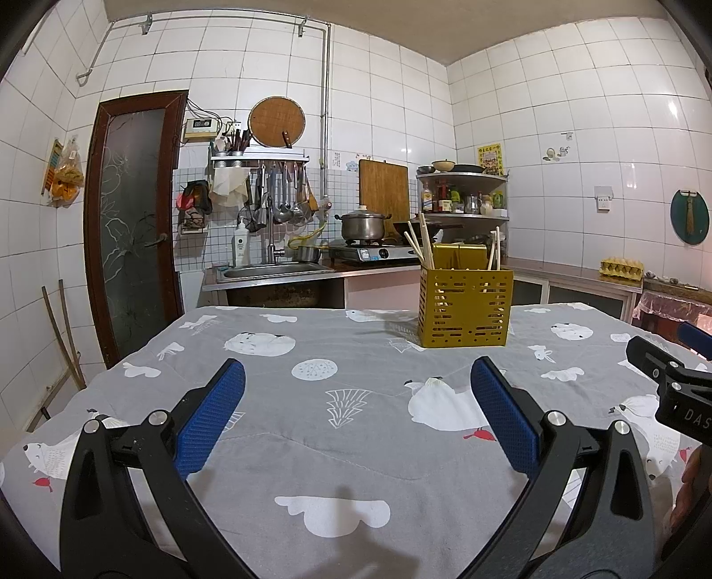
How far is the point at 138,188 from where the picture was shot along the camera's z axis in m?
1.14

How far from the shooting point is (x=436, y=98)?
81.64 inches

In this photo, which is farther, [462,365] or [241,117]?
[241,117]

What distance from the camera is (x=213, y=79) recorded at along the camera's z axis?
119.6 cm

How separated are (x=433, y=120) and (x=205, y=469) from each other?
263.5 centimetres

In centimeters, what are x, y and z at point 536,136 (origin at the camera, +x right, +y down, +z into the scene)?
(137.2, -112.1, 154.3)

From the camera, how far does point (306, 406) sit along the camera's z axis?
27.1cm

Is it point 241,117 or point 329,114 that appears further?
point 329,114

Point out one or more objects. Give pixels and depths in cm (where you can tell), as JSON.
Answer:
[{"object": "sink counter", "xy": [276, 271]}, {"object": "corner shelf", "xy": [463, 191], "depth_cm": 207.3}, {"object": "yellow perforated utensil holder", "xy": [464, 307], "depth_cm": 41.3}, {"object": "grey patterned tablecloth", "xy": [312, 446], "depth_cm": 21.2}, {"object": "brown door", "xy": [134, 222], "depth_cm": 116.6}, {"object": "pot", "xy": [363, 225], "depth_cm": 145.7}]

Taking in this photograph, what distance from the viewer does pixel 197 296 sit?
1.41 metres

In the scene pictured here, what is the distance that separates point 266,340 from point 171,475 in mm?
417

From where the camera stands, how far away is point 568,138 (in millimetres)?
1305

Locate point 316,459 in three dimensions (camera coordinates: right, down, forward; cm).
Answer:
(-3.3, 14.8, 19.6)

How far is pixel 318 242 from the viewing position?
67.65 inches

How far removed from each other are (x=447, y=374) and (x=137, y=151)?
5.968 feet

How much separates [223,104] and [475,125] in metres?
2.05

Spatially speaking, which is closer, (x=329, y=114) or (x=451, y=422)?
(x=451, y=422)

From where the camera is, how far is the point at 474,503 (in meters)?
0.14
